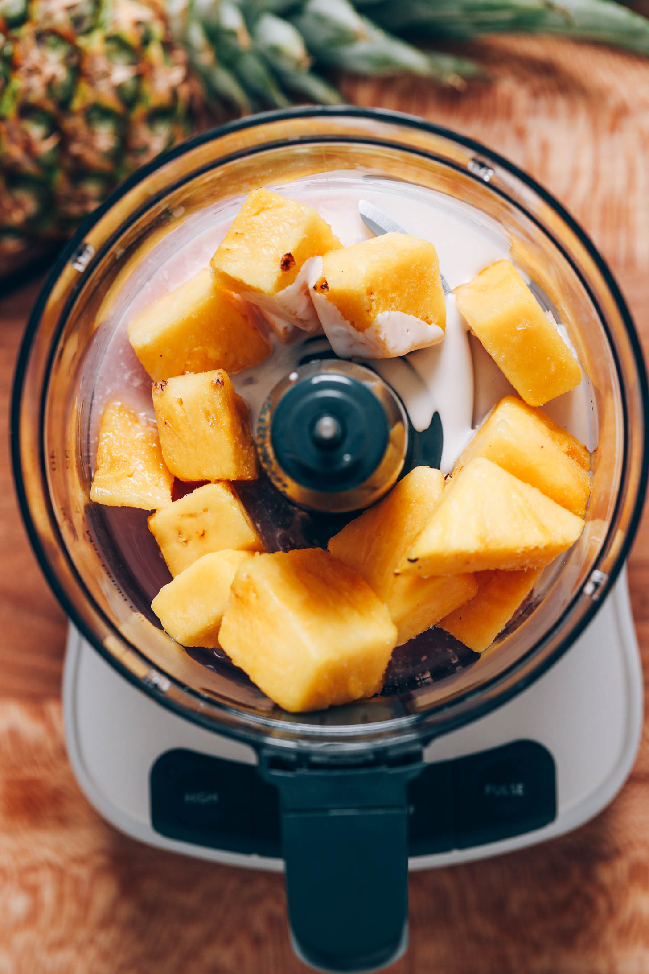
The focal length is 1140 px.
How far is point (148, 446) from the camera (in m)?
0.306
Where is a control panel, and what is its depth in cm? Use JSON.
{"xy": [433, 802], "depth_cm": 35.3}
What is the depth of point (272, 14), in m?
0.374
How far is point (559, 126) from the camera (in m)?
0.386
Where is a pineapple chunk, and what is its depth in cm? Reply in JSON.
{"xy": [490, 525], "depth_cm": 26.9}
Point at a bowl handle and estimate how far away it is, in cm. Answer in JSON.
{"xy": [346, 859], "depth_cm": 28.9}
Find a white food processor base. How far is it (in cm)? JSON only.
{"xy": [476, 760], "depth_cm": 35.1}
